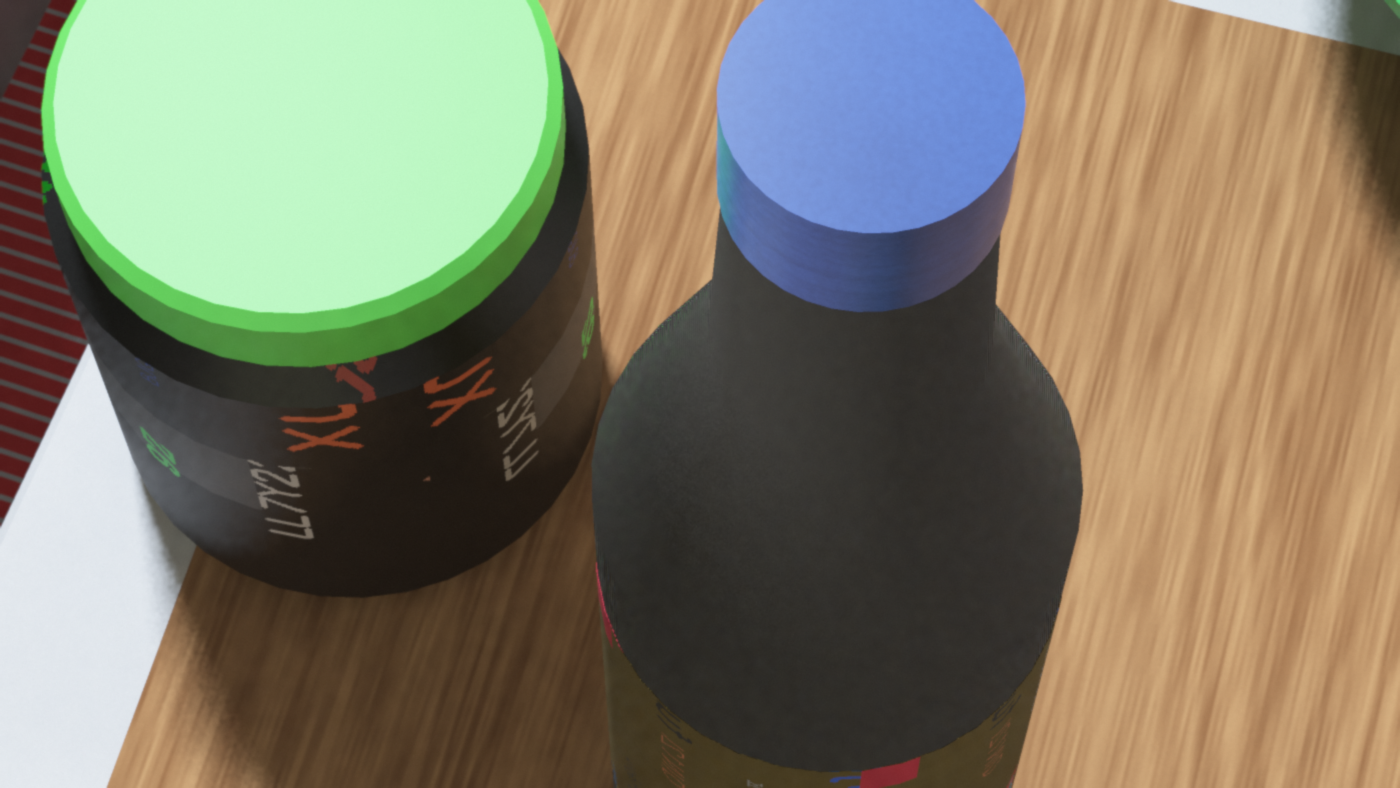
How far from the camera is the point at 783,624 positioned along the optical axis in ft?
1.293

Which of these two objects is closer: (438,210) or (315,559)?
(438,210)

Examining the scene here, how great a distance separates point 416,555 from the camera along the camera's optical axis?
1.770 ft

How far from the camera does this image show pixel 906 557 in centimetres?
38.6

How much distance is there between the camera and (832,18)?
1.100 ft

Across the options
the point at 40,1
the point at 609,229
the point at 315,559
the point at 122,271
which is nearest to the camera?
the point at 122,271

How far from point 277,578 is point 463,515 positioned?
3.6cm

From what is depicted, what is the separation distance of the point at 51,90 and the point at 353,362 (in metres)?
0.058

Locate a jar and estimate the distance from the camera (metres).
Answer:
[331,273], 0.471 metres

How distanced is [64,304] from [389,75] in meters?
0.799

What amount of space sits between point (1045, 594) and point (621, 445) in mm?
54

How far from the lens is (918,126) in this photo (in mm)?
330

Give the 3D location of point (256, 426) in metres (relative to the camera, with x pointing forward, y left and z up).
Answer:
(0.492, 0.064, -0.005)

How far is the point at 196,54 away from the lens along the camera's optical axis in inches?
19.12

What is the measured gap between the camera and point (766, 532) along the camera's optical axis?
0.384 m

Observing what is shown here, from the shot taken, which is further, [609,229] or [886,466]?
[609,229]

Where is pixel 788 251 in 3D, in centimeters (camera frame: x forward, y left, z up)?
(33.4, -0.9, 1.4)

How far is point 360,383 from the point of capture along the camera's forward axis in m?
0.484
